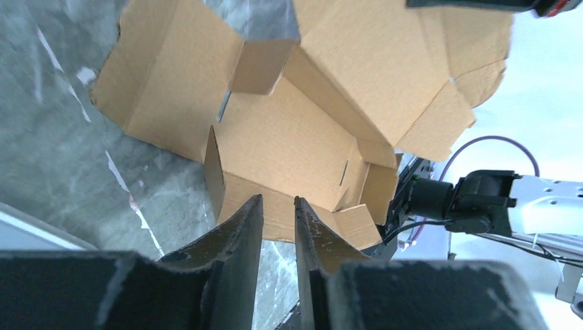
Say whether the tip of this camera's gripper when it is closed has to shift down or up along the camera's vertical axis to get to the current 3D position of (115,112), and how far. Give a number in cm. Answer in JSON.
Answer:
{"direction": "up", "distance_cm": 4.5}

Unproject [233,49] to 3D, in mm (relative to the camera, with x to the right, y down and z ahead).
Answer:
(-39, -79, 199)

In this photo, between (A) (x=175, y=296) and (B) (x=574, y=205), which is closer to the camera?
(A) (x=175, y=296)

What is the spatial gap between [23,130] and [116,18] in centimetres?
6.7

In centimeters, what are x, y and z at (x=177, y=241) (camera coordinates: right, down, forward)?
(-7.3, 4.8, 18.9)

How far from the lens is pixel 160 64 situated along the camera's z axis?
0.165 meters

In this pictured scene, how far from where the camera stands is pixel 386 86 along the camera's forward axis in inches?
9.44

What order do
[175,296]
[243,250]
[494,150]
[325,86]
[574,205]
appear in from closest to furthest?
[175,296]
[243,250]
[325,86]
[574,205]
[494,150]

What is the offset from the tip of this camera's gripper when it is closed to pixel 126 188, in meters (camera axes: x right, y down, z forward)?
(-0.083, -0.006, 0.012)

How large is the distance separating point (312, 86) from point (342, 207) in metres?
0.167

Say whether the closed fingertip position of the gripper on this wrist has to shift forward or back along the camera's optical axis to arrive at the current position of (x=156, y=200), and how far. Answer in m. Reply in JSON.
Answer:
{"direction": "forward", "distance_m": 0.026}

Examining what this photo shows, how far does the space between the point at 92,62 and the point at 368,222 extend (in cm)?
27.1

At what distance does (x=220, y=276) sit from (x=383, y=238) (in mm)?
409

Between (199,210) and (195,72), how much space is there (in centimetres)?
8.9

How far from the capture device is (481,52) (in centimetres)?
25.6

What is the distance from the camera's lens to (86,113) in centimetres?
14.2

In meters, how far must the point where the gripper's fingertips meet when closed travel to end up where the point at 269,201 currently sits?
0.086

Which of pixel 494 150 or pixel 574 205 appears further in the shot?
pixel 494 150

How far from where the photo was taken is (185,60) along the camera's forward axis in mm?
176

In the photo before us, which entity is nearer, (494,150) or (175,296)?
(175,296)

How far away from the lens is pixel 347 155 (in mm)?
334

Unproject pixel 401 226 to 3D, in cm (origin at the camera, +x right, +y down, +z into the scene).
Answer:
(17.8, 9.6, 47.4)

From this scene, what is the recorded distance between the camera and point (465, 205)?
40.2cm

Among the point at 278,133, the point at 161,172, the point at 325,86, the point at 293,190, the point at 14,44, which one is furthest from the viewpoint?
the point at 293,190

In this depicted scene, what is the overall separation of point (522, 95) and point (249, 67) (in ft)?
2.005

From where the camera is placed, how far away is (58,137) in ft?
0.443

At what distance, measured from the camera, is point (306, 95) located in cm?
26.0
